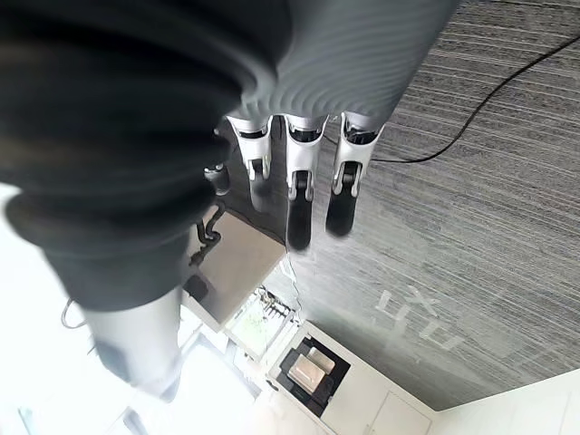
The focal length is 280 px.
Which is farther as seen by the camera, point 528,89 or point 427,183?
point 427,183

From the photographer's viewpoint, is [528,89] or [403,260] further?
[403,260]

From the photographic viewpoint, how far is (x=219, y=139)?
6.8cm

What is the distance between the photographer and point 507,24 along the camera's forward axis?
0.56 m

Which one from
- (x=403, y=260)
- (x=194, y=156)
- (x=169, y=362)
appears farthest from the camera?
(x=403, y=260)

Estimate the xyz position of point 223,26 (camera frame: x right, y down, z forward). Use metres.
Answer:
(-0.010, -0.038, 0.053)

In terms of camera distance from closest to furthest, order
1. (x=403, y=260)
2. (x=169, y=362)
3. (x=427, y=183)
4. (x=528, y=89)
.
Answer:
(x=169, y=362) → (x=528, y=89) → (x=427, y=183) → (x=403, y=260)

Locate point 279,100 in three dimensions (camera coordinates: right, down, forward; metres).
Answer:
(0.001, -0.042, 0.091)

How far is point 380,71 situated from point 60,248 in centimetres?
9.3

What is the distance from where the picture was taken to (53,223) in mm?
53

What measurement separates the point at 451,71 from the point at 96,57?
2.762ft

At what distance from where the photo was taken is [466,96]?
0.69 m

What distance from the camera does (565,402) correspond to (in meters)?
1.02

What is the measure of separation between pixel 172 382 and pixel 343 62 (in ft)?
0.38

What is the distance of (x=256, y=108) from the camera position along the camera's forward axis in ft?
0.33

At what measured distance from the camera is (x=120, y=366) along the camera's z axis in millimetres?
82

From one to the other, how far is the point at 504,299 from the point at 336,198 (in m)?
1.24

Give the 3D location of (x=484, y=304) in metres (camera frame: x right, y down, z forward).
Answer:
(0.824, 0.284, 1.134)

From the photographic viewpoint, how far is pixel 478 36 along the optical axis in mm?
602

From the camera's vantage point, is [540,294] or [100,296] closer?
[100,296]

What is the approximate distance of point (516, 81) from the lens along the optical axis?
0.61 m

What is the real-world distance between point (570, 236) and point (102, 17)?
109.7 cm

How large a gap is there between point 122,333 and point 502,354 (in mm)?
1690
